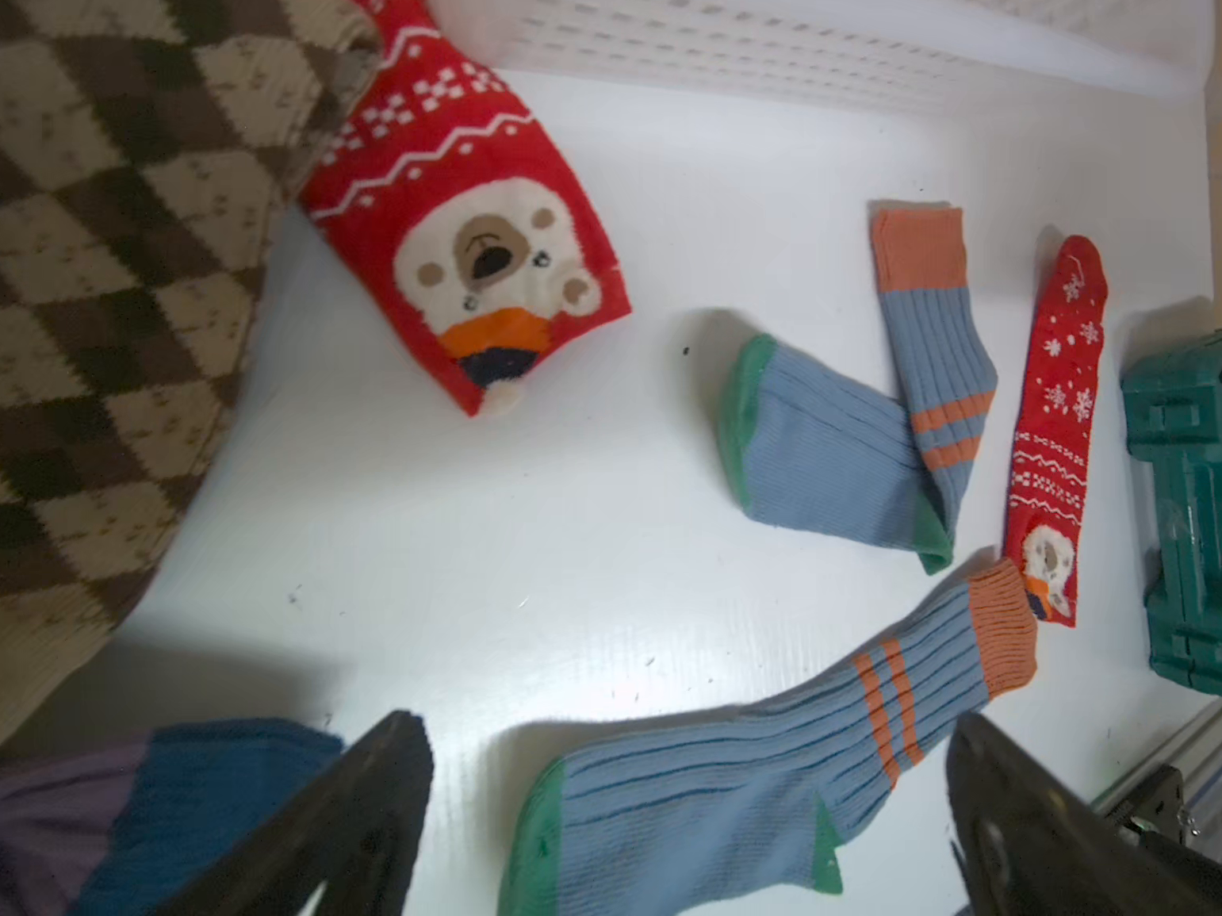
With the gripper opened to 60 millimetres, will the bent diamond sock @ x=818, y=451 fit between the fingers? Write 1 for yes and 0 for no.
0
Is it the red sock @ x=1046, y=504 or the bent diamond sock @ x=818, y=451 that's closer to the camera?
The bent diamond sock
